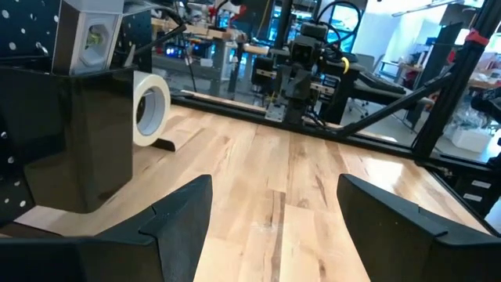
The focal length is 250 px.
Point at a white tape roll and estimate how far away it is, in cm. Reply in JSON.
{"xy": [150, 84], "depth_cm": 38.2}
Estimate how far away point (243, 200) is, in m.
0.393
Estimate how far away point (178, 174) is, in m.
0.423
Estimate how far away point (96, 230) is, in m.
0.287
